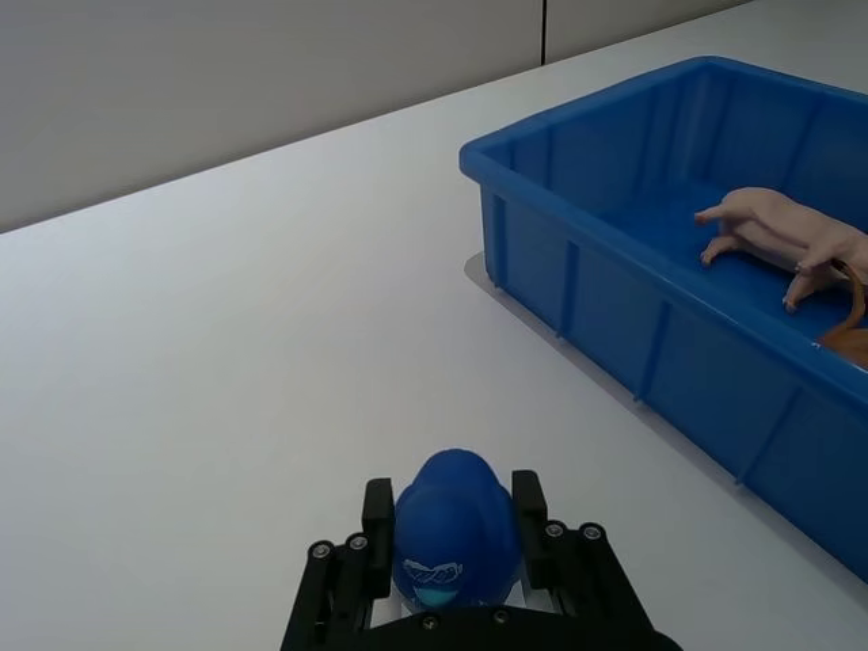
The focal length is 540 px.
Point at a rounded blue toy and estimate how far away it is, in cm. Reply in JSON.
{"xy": [456, 535], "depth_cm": 15.3}
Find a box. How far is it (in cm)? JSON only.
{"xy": [594, 183], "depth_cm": 29.4}
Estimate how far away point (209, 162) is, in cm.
41.3
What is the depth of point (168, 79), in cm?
37.6
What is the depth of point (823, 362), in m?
0.14
